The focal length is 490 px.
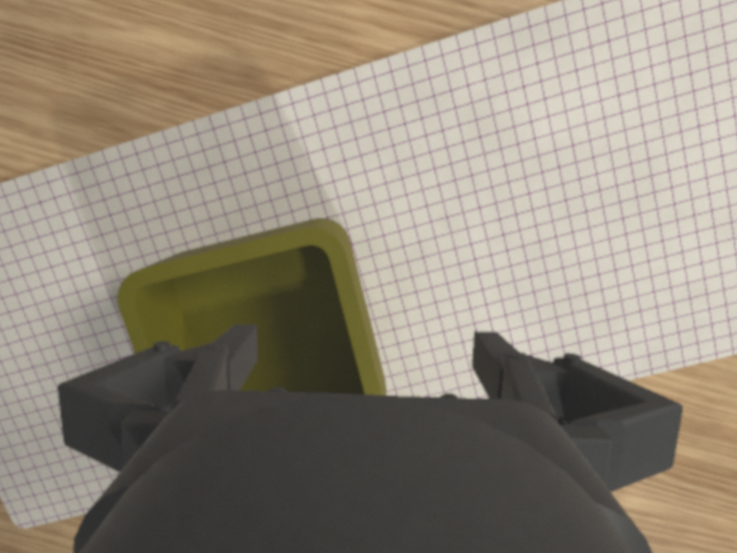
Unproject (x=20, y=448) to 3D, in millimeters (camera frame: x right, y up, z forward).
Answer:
(-215, -106, 291)

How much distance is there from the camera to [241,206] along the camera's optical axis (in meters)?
0.261

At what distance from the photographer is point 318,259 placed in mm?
263

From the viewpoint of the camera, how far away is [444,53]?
0.245 metres

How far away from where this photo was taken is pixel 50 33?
244 mm

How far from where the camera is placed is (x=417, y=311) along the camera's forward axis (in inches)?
10.74

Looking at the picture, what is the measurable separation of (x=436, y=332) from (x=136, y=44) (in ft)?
0.724

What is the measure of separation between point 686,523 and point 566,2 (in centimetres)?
30.4

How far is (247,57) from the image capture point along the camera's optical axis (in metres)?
0.246

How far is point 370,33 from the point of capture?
0.244 m

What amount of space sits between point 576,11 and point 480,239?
0.119 m

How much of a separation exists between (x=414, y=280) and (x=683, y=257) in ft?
0.469

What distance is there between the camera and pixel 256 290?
0.267 metres

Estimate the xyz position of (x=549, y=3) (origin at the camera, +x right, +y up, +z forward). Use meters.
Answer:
(0.088, 0.134, 0.242)

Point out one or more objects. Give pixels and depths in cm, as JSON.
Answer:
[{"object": "tray", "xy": [269, 301], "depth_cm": 26.8}]
